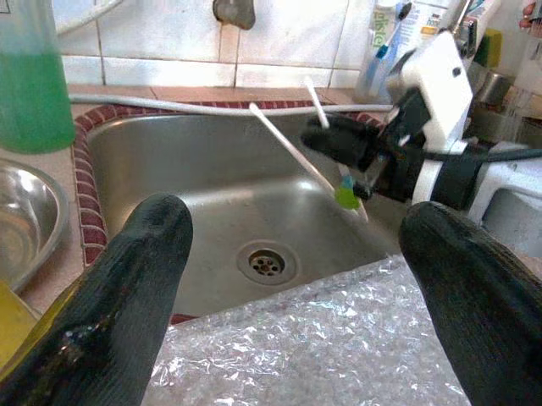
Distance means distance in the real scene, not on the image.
The estimated distance from point column 488, row 321 to point column 318, row 250 is 0.45 metres.
The z-distance from the camera to point column 136, row 106 is 0.42 metres.
The distance between the lens and point column 322, row 115 is 0.27 metres.
The camera sees point column 268, row 337 at a depth of 0.16 metres.
Between point column 299, row 187 and point column 488, row 321, the one that lies farther from the camera is point column 299, row 187.
Point column 103, row 269 appears at a camera distance of 0.07 metres.
Looking through the camera, point column 318, row 250 is about 0.51 metres away.
The Euclidean distance from point column 136, row 106 to point column 299, row 187 measures 0.29 metres.
